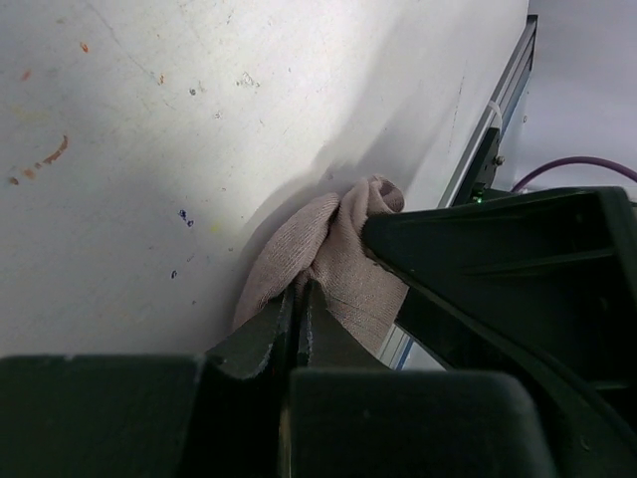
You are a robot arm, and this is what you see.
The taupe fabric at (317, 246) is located 18 mm from the end effector's fingertips.
